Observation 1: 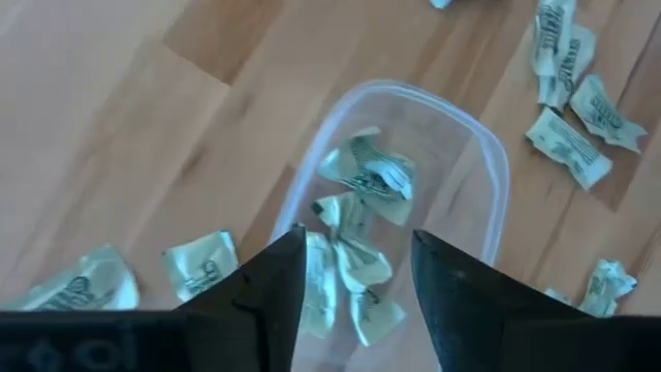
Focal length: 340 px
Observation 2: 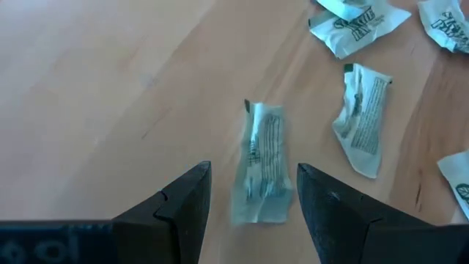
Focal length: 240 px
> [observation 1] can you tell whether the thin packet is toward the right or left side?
Right.
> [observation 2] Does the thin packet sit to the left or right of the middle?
Right.
